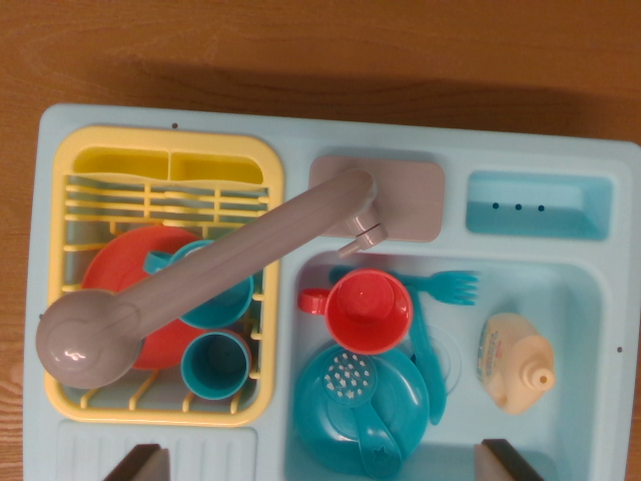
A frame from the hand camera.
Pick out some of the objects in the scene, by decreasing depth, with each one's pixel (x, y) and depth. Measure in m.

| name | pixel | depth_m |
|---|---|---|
| teal fork | [458, 288] | 0.448 |
| red cup | [368, 311] | 0.448 |
| teal plate | [328, 428] | 0.448 |
| light blue toy sink | [550, 227] | 0.430 |
| teal slotted spoon | [350, 379] | 0.427 |
| teal cup | [215, 365] | 0.418 |
| yellow dish rack | [109, 181] | 0.411 |
| red plate | [119, 265] | 0.404 |
| teal cup | [225, 309] | 0.400 |
| beige soap bottle | [515, 364] | 0.376 |
| gray toy faucet | [87, 339] | 0.188 |

